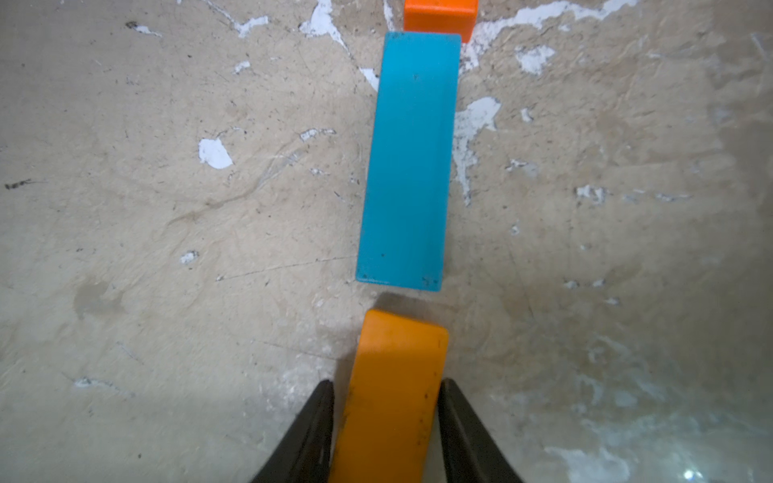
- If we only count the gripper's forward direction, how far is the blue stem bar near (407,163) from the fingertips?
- 3.5 cm
